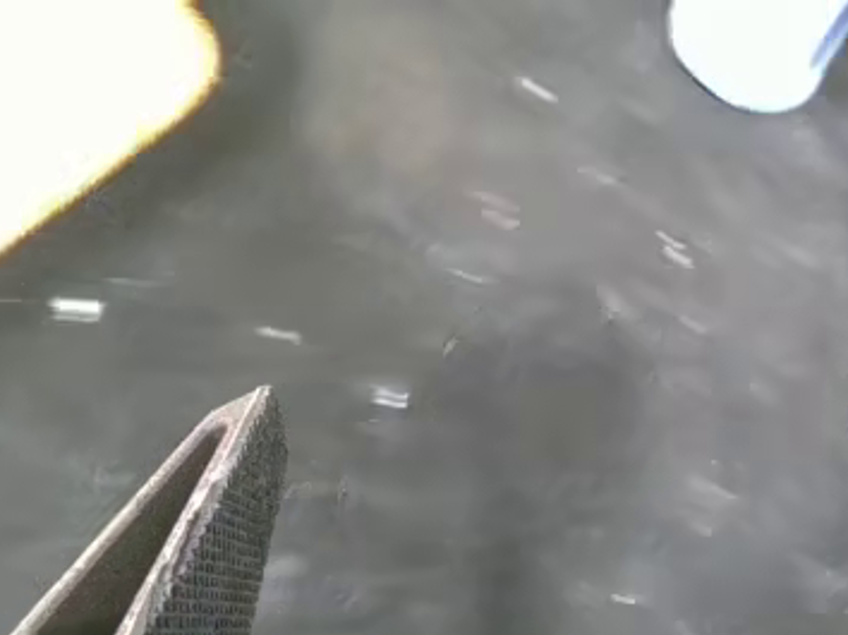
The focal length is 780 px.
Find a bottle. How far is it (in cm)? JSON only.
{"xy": [760, 49], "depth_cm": 24.8}
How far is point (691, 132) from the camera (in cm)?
26.0
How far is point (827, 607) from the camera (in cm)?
21.8
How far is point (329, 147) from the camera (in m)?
0.24
